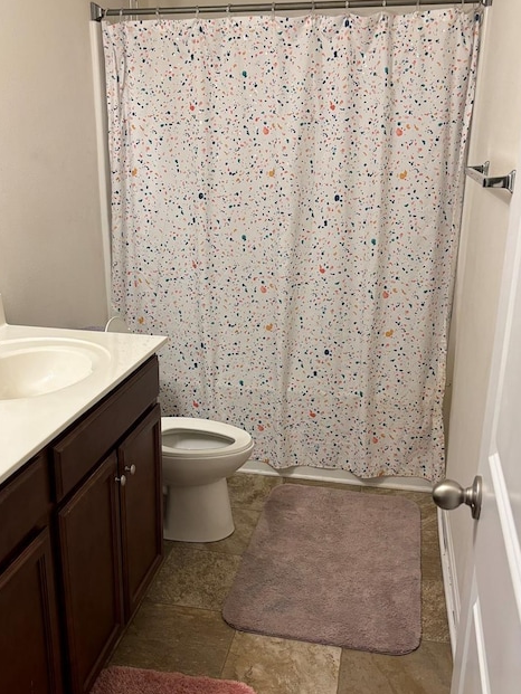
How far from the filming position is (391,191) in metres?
2.93

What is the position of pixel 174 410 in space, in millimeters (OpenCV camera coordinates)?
(-378, 282, 3320)

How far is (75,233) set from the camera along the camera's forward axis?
2836 mm

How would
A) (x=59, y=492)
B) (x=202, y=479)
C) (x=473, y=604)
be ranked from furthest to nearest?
(x=202, y=479) → (x=59, y=492) → (x=473, y=604)

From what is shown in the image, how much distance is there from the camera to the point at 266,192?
300 cm

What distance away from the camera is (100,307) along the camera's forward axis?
313 cm

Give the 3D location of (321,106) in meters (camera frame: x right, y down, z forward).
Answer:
(0.22, -0.89, 2.89)

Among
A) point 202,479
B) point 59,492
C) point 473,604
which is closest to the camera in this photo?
point 473,604

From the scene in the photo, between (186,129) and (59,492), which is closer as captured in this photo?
(59,492)

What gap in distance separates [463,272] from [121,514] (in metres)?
1.60

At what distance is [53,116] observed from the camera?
264 centimetres

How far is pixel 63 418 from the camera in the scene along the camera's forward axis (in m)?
1.62

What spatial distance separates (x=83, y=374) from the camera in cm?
206

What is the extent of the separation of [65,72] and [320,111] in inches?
36.8

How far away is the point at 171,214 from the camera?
10.1 ft

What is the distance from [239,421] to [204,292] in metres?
0.58

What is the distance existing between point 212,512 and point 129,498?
725mm

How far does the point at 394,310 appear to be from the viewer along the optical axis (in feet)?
9.93

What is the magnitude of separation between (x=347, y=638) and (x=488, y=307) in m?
1.04

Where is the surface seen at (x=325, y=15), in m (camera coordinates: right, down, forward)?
(0.25, -1.29, 3.06)

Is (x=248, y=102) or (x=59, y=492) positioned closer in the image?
(x=59, y=492)

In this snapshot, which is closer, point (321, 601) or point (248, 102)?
point (321, 601)

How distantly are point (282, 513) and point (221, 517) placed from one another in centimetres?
30
